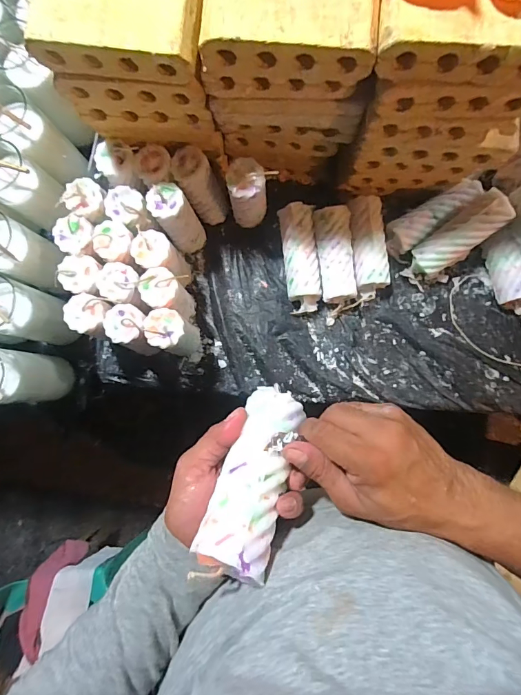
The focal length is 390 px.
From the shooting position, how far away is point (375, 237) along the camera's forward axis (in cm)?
59.0

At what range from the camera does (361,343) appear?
61.4 centimetres

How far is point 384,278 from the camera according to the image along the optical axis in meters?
0.586

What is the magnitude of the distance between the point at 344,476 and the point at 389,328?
37.6cm

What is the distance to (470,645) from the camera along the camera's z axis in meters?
0.217

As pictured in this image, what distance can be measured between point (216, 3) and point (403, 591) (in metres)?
0.493

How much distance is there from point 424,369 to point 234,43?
0.490 m

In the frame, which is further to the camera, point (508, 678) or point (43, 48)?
point (43, 48)

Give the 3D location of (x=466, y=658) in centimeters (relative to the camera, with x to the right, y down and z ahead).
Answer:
(11.2, 17.0, 21.3)

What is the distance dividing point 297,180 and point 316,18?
30.6 centimetres

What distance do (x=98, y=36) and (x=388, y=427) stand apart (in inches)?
17.11

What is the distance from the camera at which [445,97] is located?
0.400 m

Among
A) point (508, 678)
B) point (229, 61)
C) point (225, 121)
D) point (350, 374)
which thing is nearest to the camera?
point (508, 678)

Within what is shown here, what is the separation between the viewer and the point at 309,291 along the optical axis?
0.592m

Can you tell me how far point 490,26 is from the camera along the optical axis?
33.9 centimetres

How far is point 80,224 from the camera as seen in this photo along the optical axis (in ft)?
1.725

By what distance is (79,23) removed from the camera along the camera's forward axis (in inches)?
14.54

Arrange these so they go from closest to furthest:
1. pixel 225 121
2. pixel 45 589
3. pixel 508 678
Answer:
pixel 508 678
pixel 225 121
pixel 45 589

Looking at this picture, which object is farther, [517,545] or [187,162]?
[187,162]

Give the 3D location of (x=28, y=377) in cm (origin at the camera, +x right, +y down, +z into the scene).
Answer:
(-30.8, 4.0, 51.7)

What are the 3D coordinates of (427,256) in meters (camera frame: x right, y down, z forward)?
(0.249, -0.135, 0.580)

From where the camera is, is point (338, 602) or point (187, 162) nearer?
point (338, 602)

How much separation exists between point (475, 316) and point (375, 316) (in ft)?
0.509
